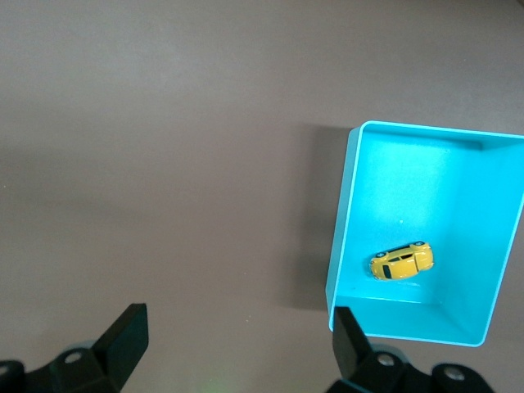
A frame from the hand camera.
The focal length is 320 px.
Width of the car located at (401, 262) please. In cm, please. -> I'd say 5.1 cm.
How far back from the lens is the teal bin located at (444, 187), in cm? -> I'd estimate 53.2 cm.
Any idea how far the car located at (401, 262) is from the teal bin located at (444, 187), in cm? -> I'd say 14.6 cm.
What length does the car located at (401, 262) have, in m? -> I'd guess 0.106 m.
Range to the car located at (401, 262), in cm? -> Close to 53.0 cm.
